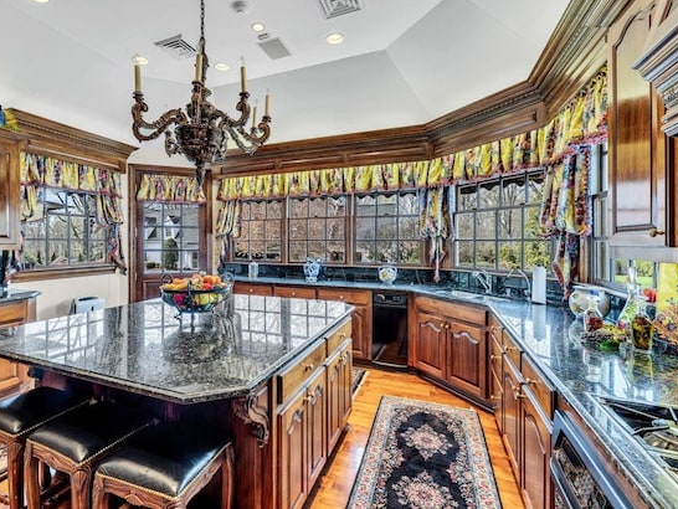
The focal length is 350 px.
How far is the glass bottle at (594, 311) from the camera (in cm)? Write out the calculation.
Edge pixels: (592, 295), (592, 332)
Physical size ≈ 21.0 cm
Apparent size = 332 - 295 = 37 px
Depth = focal length · physical size / apparent size = 350 · 21.0 / 37 = 198.6 cm
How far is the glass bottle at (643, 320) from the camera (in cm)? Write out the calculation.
Edge pixels: (639, 294), (643, 352)
Physical size ≈ 27.9 cm
Apparent size = √((643 - 639)² + (352 - 294)²) = 58 px
Depth = focal length · physical size / apparent size = 350 · 27.9 / 58 = 168.4 cm
